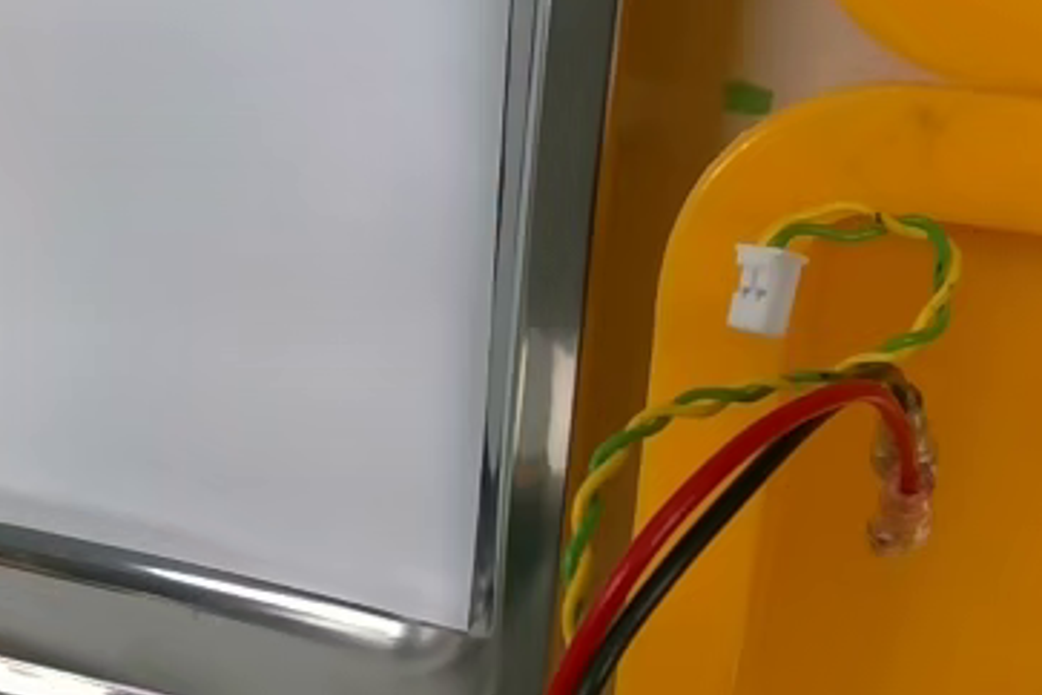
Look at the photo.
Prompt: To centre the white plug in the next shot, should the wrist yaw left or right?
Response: right

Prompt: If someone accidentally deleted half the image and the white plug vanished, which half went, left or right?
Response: right

